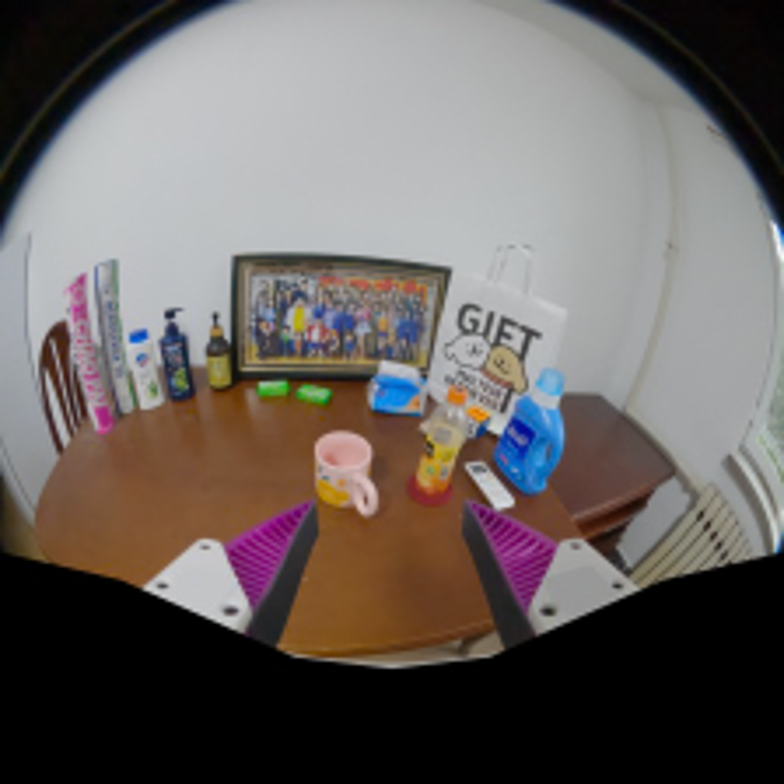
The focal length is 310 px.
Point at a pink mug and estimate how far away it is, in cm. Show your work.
Pixel: (351, 477)
Opposite edges: (316, 474), (369, 474)
Size in pixels = 369 - 316 = 53 px
Actual size ~ 8.5 cm
Depth = focal length * actual size / size in pixels = 310 * 8.5 / 53 = 49.7 cm
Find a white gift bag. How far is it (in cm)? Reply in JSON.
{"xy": [495, 337], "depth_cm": 69.0}
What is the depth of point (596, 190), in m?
0.79
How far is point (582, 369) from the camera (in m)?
1.19
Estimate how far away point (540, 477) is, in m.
0.56
